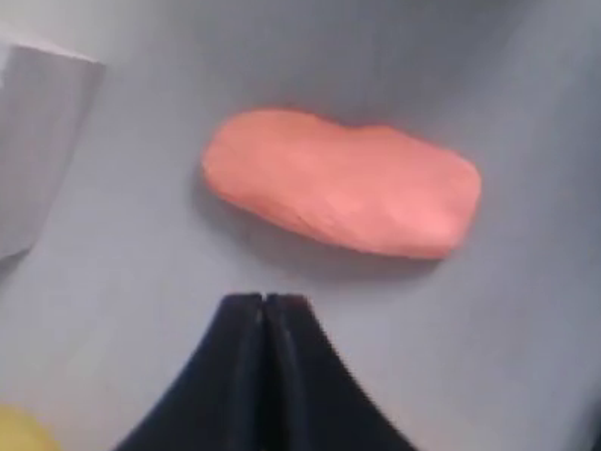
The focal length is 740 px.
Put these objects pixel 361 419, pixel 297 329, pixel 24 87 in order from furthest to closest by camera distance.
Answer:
pixel 24 87
pixel 297 329
pixel 361 419

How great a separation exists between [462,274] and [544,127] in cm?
4.8

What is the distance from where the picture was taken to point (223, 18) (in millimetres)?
216

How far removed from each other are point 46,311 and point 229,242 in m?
0.061

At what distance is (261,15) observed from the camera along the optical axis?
215 millimetres

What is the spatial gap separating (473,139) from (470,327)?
0.178ft

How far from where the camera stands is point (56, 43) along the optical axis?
22.0 centimetres

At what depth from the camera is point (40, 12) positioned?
0.219 meters

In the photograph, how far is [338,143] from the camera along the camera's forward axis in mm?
209

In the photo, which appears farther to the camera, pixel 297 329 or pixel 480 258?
pixel 480 258

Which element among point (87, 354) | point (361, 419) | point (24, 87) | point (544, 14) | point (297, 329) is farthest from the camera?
point (87, 354)

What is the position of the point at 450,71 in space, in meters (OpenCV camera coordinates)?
(0.043, -0.044, 0.214)

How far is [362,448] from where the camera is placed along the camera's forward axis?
0.078m

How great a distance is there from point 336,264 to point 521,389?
0.208 ft

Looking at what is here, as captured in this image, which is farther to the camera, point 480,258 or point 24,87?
point 480,258

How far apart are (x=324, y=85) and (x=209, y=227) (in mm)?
55

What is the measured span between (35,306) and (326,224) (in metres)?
0.095

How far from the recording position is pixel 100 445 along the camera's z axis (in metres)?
0.236

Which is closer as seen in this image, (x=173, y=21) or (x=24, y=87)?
(x=24, y=87)

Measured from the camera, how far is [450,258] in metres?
0.221

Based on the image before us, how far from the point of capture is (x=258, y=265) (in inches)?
8.85

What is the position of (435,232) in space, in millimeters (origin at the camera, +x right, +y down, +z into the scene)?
(37, 2, 209)

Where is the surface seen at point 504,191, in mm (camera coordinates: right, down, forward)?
(58, -10, 217)
